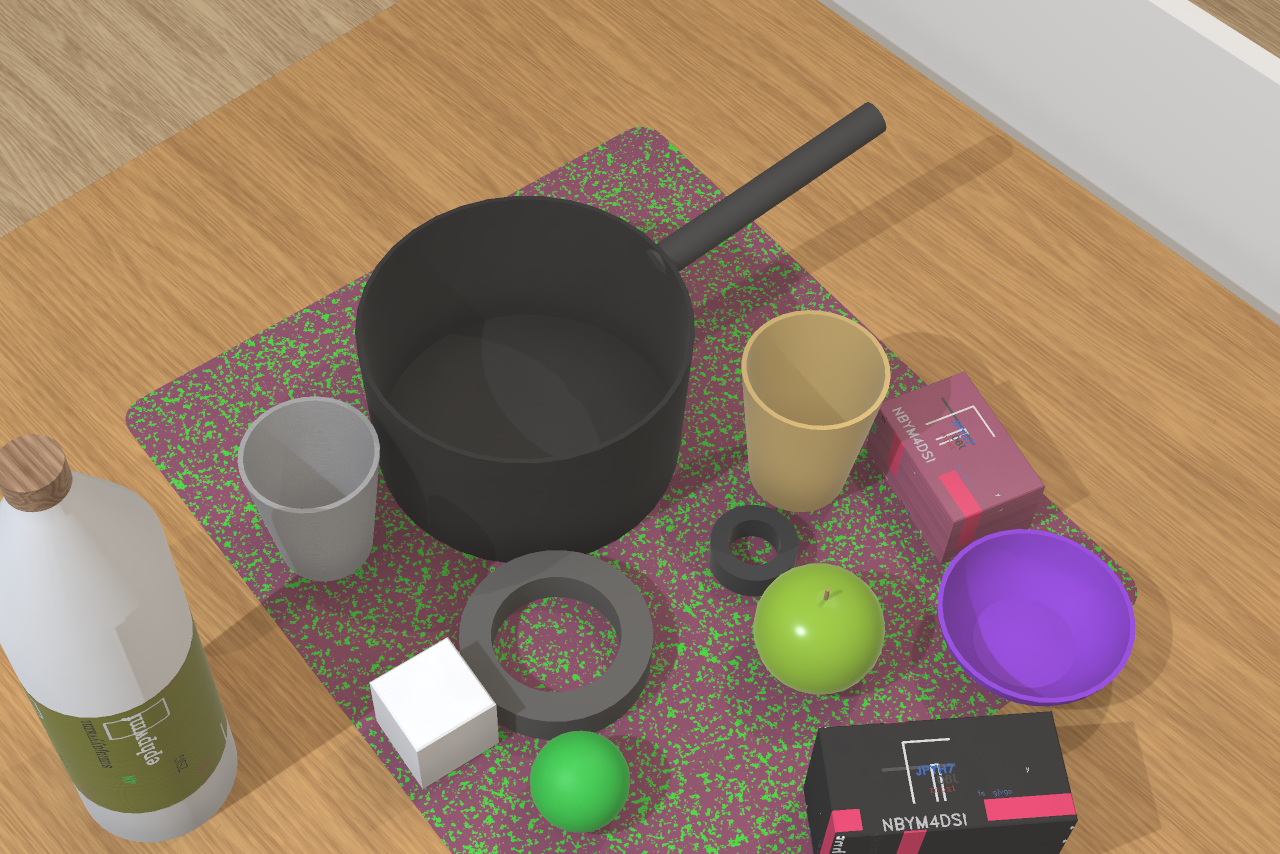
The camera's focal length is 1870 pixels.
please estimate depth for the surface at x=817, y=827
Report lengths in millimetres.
around 1017 millimeters
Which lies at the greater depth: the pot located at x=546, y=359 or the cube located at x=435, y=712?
the pot
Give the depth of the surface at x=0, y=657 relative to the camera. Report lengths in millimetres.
around 1091 millimeters
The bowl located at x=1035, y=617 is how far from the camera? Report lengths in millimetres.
around 1124 millimeters
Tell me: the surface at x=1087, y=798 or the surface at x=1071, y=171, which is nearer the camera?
the surface at x=1087, y=798
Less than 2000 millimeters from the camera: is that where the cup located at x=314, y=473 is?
yes
